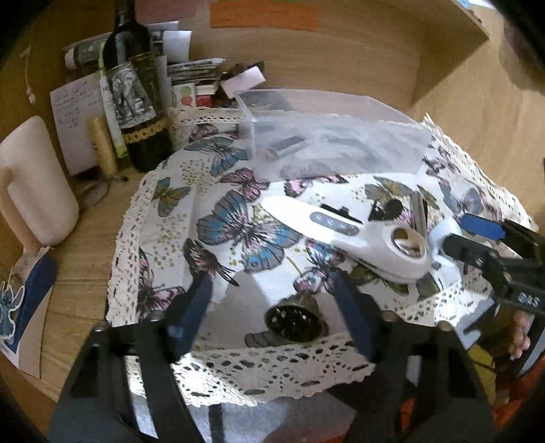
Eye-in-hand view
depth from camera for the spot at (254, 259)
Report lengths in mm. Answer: 157 mm
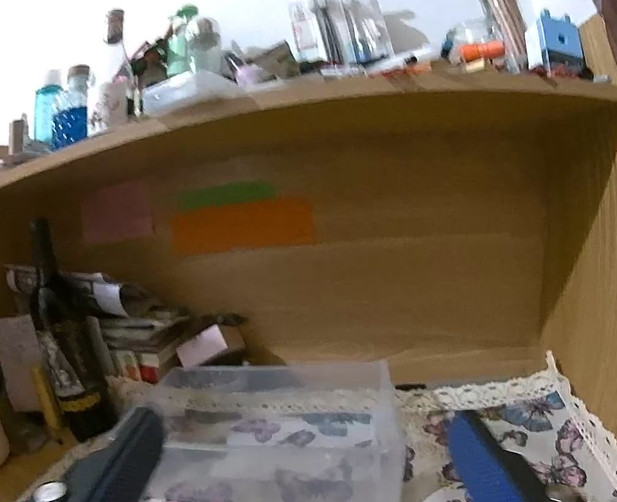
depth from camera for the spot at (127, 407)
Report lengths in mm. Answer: 447 mm
